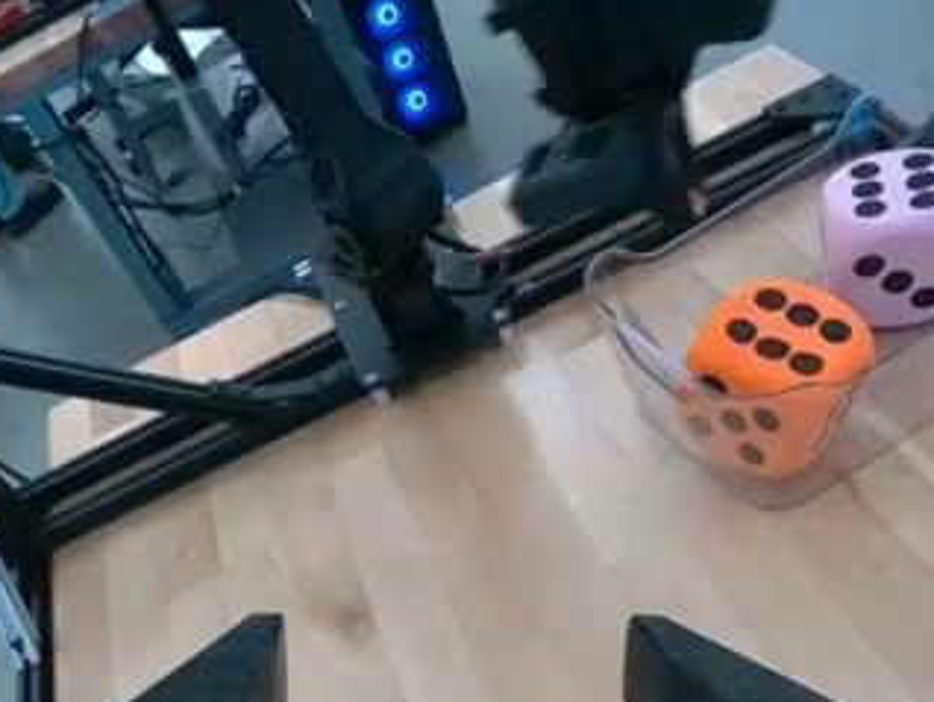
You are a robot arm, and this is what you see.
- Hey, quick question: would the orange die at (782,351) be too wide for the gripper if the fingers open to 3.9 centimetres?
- yes
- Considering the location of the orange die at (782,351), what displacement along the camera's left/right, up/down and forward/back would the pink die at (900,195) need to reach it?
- 9.2 centimetres to the left, 10.0 centimetres down and 4.9 centimetres back
